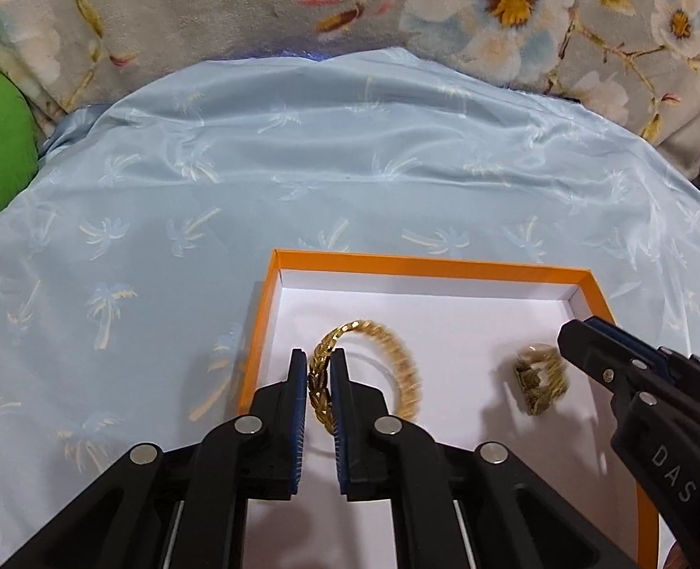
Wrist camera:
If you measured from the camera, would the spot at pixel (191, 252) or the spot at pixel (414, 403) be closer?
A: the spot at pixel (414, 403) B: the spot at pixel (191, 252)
A
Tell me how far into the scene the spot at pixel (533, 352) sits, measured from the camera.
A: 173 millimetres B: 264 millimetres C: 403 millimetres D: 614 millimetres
A
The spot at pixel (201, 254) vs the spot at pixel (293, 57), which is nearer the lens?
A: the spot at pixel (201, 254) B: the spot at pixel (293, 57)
A
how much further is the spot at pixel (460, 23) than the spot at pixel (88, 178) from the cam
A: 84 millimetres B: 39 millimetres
B
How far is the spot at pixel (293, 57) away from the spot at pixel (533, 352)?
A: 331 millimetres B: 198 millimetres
A
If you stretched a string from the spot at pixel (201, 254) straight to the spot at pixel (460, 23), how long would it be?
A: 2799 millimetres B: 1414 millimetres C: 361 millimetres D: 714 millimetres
C
